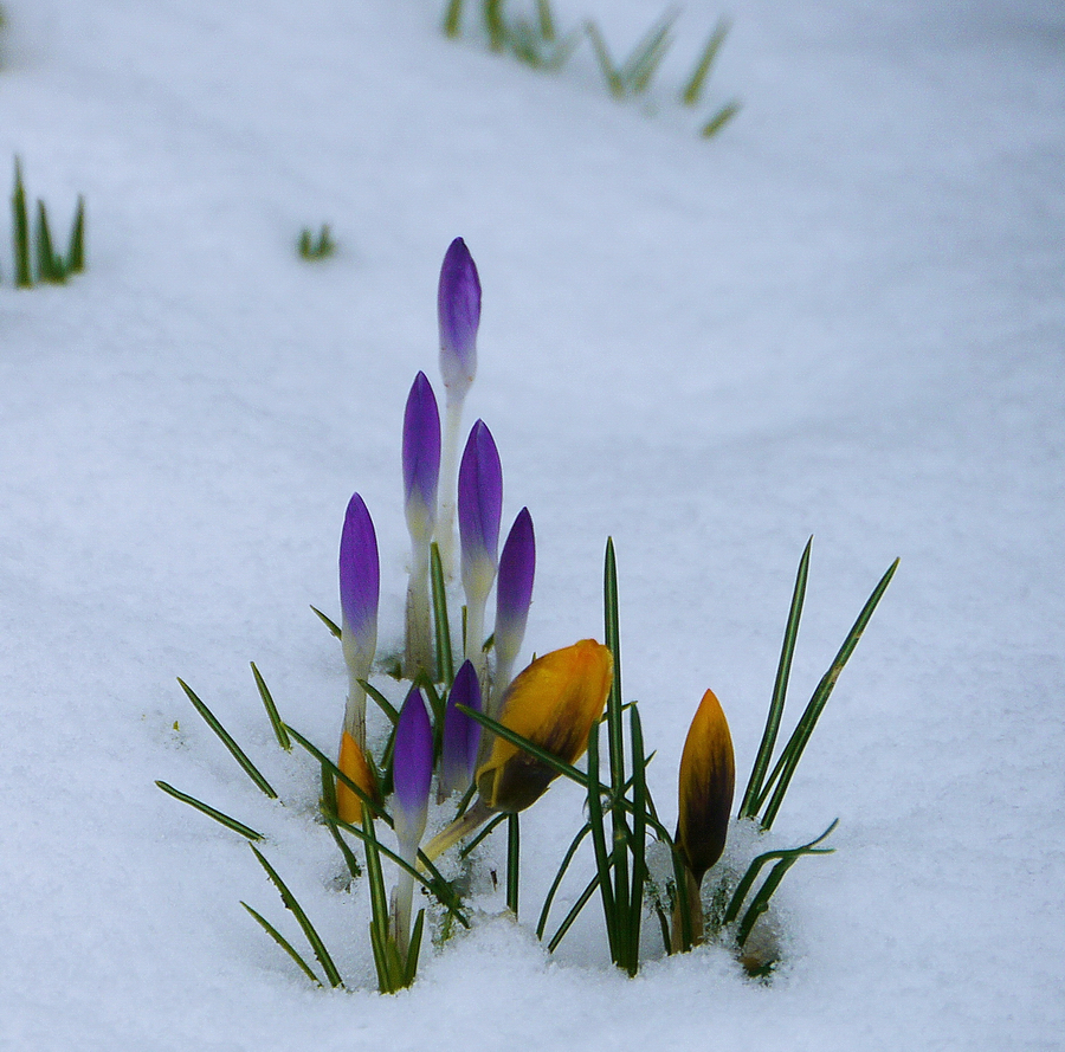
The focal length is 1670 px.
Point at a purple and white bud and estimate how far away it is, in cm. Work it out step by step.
Pixel: (359, 607)
Edges: (359, 496), (359, 747)
Size in pixels = 747 − 496 = 251 px
True size ≈ 4.7 cm
Depth = focal length × true size ÷ size in pixels = 1670 × 4.7 ÷ 251 = 31.3 cm
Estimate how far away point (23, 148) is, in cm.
52.5
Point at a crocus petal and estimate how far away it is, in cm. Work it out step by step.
Pixel: (707, 787)
Edges: (697, 882), (711, 692)
Size in pixels = √((711 − 697)² + (882 − 692)²) = 191 px
True size ≈ 3.3 cm
Depth = focal length × true size ÷ size in pixels = 1670 × 3.3 ÷ 191 = 28.9 cm
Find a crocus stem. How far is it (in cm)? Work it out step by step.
Pixel: (450, 483)
Edges: (445, 575), (450, 395)
Size in pixels = √((450 − 445)² + (575 − 395)²) = 180 px
True size ≈ 4.1 cm
Depth = focal length × true size ÷ size in pixels = 1670 × 4.1 ÷ 180 = 38.0 cm
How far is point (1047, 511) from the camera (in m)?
0.412
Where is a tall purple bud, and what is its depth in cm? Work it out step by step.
Pixel: (456, 373)
Edges: (446, 574), (460, 238)
Size in pixels = √((460 − 446)² + (574 − 238)²) = 336 px
True size ≈ 6.9 cm
Depth = focal length × true size ÷ size in pixels = 1670 × 6.9 ÷ 336 = 34.3 cm
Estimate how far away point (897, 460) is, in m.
0.435
